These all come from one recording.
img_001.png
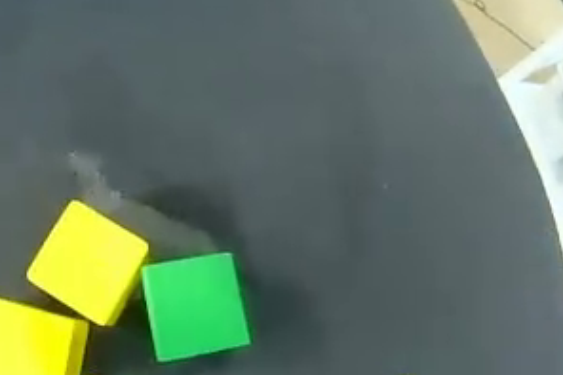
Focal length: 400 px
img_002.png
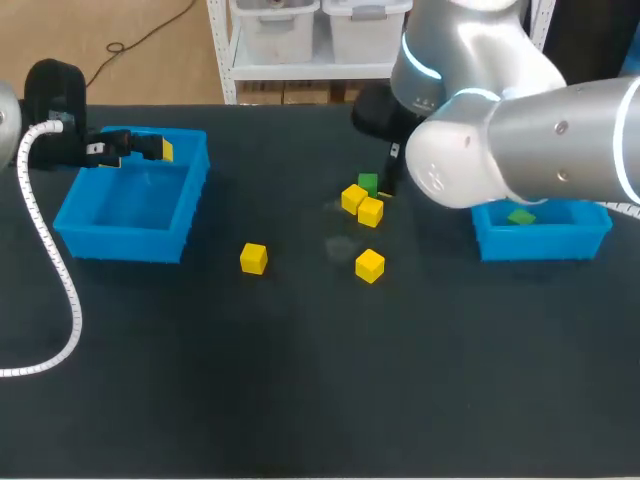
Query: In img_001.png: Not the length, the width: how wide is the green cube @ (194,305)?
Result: 29 millimeters
